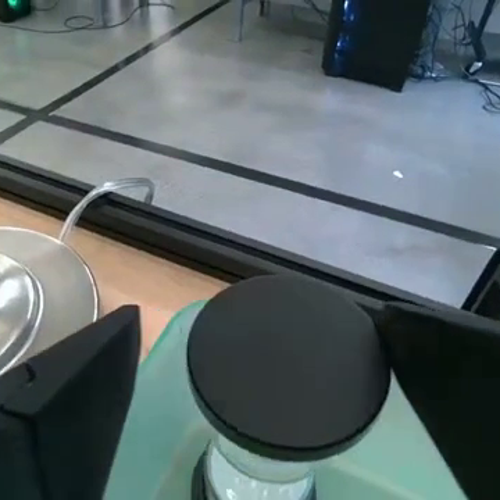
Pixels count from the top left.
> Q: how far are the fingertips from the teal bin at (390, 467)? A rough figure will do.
Measured from the fingertips, the teal bin is 11 cm away.
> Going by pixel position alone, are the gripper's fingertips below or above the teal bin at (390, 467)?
The gripper's fingertips appear above the teal bin at (390, 467) in the shot.
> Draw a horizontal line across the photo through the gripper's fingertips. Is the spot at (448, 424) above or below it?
The spot at (448, 424) appears below the gripper's fingertips in the photo.
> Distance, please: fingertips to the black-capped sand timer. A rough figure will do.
The black-capped sand timer lies roughly 1 cm from the fingertips.
